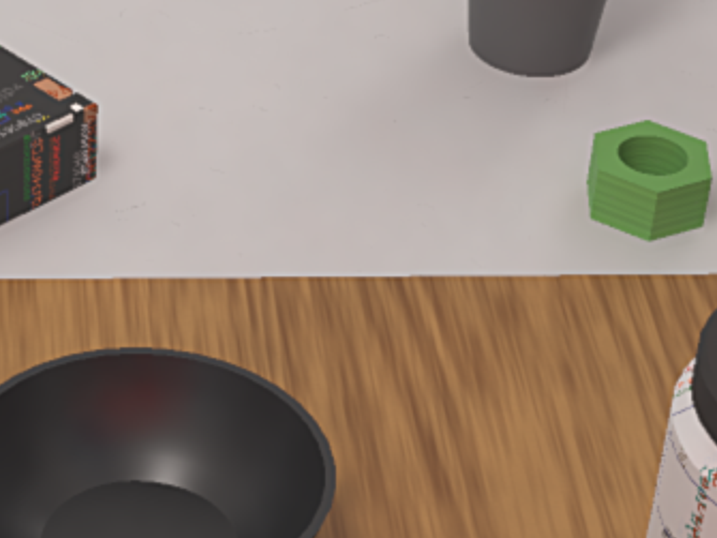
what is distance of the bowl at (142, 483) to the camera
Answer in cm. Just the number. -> 77.2
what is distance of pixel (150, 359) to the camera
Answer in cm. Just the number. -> 77.5
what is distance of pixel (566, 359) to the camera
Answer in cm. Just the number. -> 84.3
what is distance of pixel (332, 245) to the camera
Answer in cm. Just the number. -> 88.6
